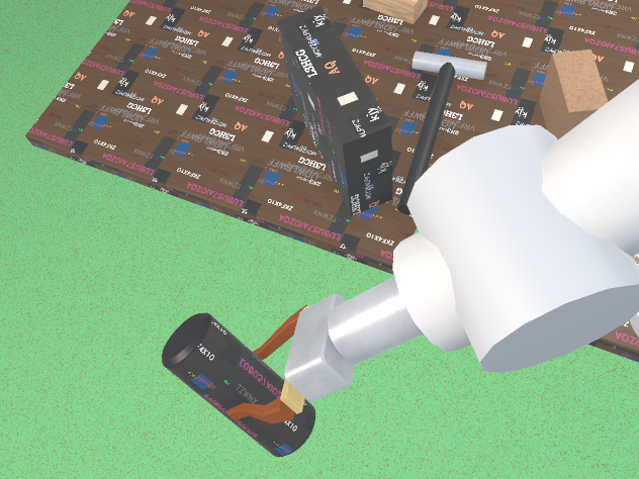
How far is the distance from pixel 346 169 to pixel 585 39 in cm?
48.8

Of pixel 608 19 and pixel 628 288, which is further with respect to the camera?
pixel 608 19

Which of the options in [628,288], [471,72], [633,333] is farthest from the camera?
[471,72]

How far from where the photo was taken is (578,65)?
2.957ft

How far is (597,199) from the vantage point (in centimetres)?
37.1

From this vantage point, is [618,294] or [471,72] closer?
[618,294]

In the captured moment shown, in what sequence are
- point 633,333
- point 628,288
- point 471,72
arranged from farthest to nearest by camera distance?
1. point 471,72
2. point 633,333
3. point 628,288

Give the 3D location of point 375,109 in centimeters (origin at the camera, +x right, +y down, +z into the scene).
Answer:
(6.8, -15.7, 81.4)

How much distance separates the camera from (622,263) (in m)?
0.37

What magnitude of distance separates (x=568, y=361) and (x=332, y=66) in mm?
1051

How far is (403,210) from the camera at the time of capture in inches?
36.41

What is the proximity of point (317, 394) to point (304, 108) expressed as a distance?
1.848ft

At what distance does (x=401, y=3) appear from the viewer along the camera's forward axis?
107.9 cm

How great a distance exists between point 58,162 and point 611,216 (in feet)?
6.31

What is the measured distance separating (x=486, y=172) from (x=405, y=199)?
1.698ft

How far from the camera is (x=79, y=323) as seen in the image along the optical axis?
1.76 metres

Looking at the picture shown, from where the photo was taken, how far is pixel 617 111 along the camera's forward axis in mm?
378

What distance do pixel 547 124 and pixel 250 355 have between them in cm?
63.0

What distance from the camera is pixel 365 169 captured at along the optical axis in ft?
2.81

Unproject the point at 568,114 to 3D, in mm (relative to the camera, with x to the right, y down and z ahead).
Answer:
(322, -161, 871)

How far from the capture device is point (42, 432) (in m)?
1.63

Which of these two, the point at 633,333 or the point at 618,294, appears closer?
the point at 618,294

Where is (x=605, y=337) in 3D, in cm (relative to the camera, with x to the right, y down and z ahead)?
(34.8, 11.9, 82.2)
